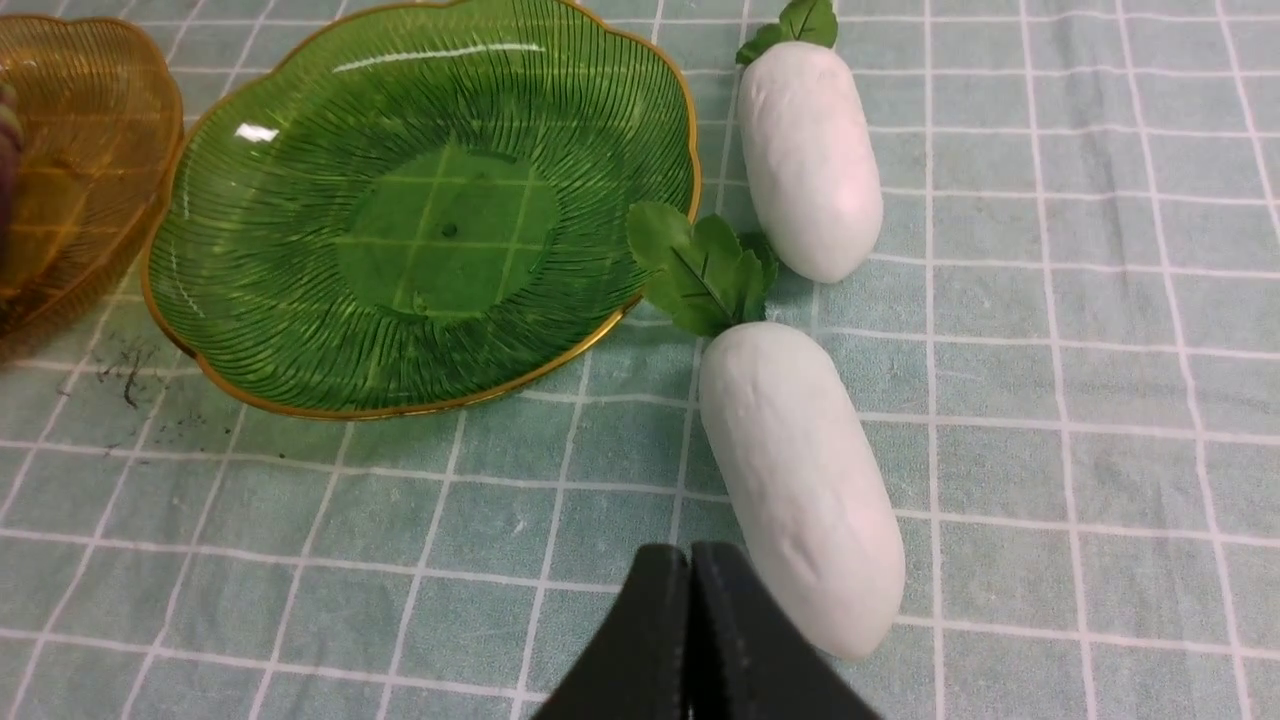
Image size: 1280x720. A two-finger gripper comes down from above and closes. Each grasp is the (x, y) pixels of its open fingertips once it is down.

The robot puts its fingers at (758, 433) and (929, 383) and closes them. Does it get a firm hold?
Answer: No

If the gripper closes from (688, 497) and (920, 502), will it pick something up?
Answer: Yes

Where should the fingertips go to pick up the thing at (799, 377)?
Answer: [[701, 515], [896, 460]]

